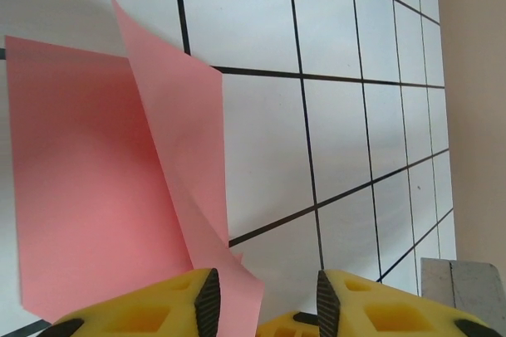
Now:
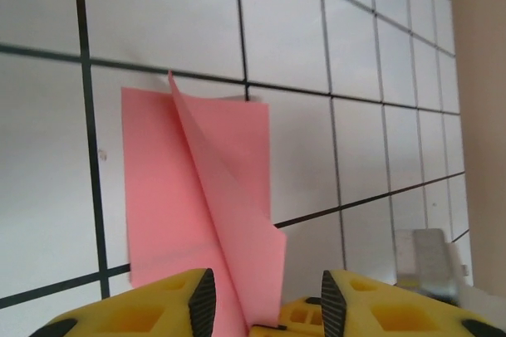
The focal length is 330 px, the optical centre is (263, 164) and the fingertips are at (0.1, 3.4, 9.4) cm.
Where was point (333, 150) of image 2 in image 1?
[306, 137]
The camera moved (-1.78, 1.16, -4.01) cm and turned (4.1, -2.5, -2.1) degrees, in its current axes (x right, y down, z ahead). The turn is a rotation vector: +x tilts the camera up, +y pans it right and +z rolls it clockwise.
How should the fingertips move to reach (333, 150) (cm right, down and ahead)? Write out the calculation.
Same point in image 1: (306, 137)
Lens distortion: small
Corrected for the turn = (306, 137) rotated by (-4.1, 2.5, 2.1) degrees = (321, 162)
Shift in x = 321 − 333 = -12 px
Pixels from centre = 321 − 263 = 58 px
Depth = (focal length × move right − pixels from centre × move ahead) ÷ shift = (330 × (-1.78) − 58 × (-4.01)) ÷ (-12) = (-587.4 − (-232.58)) ÷ (-12) = -354.82 ÷ (-12) = 29.6 cm
Right of the camera = (x − centre x) × depth ÷ focal length = (333 − 263) × 29.6 ÷ 330 = 6.3 cm
Down from the camera = (y − centre y) × depth ÷ focal length = (150 − 164) × 29.6 ÷ 330 = -1.3 cm
Offset = (right, down, depth) − fingertips = (6.3, -1.3, 29.6) − (0.1, 3.4, 9.4) = (6.2, -4.7, 20.2) cm
Would the fingertips close on that exact spot? no
